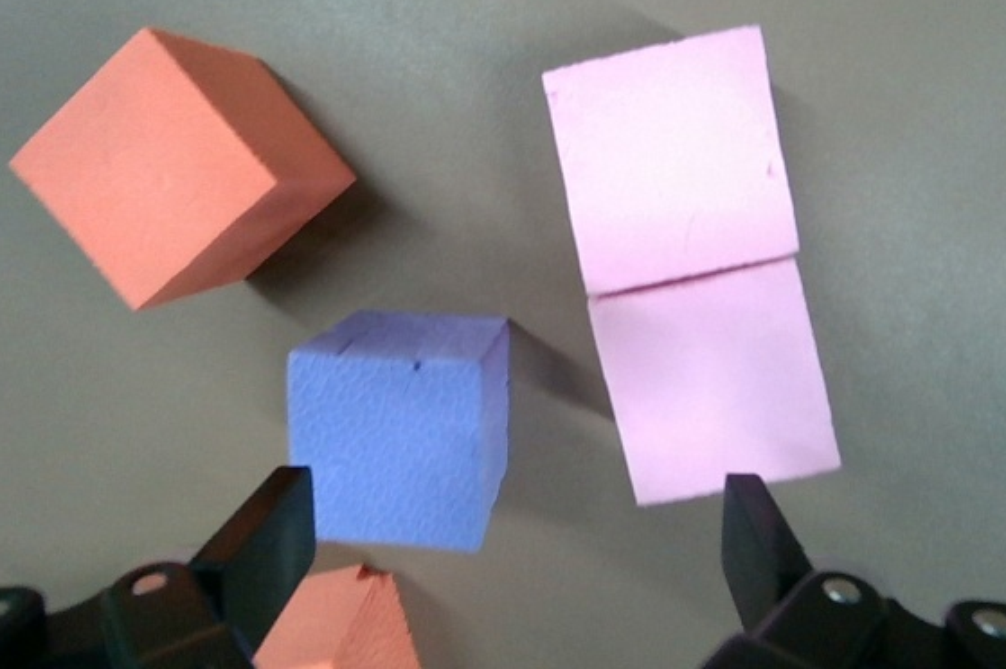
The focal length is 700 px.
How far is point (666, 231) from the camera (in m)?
0.19
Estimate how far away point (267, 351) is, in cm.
27.1
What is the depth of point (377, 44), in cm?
25.3
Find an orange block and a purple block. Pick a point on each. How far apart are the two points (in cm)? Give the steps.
Orange block: pixel (177, 166), depth ≈ 20.3 cm
Purple block: pixel (400, 427), depth ≈ 20.7 cm
Gap in the image plane ≈ 10.1 cm
Depth gap = 20.7 − 20.3 = 0.4 cm
Distance = √(gap in the image plane² + depth gap²) = √(10.1² + 0.4²) = 10.1 cm
